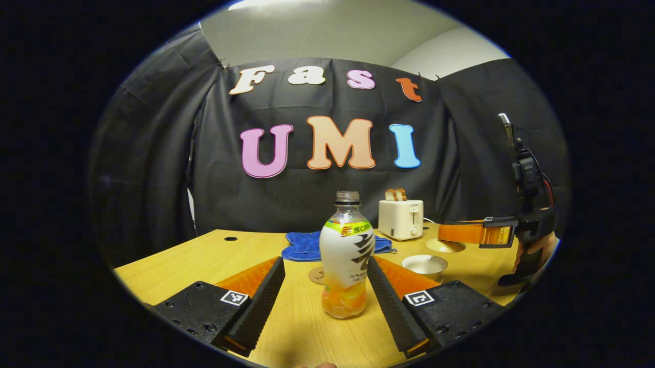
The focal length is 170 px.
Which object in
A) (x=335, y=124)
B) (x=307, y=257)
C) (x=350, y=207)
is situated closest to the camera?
(x=350, y=207)

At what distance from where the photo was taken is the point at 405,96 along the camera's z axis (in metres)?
0.896

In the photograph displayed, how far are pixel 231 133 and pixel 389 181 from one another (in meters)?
0.908

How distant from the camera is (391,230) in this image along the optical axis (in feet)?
1.871

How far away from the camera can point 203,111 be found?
647 millimetres

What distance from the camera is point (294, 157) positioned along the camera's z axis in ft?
2.519

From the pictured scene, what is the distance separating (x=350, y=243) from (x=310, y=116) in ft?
2.653

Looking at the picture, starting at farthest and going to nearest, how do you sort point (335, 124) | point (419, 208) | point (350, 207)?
point (335, 124) > point (419, 208) > point (350, 207)

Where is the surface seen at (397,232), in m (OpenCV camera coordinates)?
(0.253, 0.186, 0.534)

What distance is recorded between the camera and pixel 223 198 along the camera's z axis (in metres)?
0.686

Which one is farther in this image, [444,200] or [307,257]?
[444,200]

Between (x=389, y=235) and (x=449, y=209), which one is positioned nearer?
(x=389, y=235)

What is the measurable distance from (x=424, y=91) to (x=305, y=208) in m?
1.304

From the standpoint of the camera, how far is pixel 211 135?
2.213 feet

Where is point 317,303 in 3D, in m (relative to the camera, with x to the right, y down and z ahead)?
(-0.016, 0.211, 0.198)

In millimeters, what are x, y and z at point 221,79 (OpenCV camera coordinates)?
(-700, -806, 684)

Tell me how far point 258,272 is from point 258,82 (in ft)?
3.710

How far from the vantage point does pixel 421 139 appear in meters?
0.875

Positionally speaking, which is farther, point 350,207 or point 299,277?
point 299,277

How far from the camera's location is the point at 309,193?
77.8 centimetres

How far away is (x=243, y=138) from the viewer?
730mm

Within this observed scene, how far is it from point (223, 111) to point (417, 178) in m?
1.202

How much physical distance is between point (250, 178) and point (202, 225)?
1.257 feet
